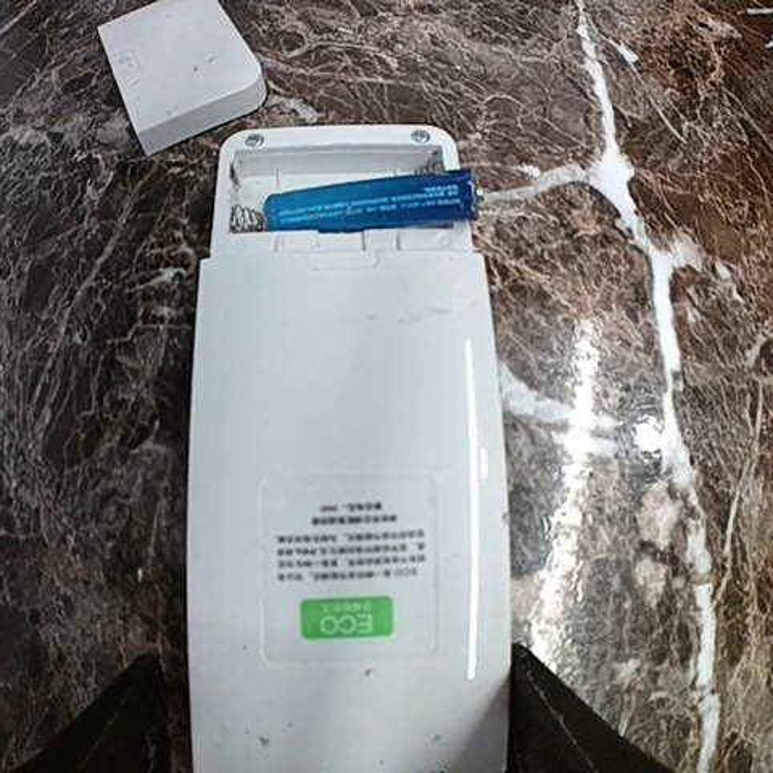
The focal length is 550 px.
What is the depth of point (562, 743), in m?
0.062
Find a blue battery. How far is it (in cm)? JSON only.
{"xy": [442, 197], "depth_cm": 9.9}
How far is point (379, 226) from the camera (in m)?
0.103
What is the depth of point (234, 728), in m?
0.079
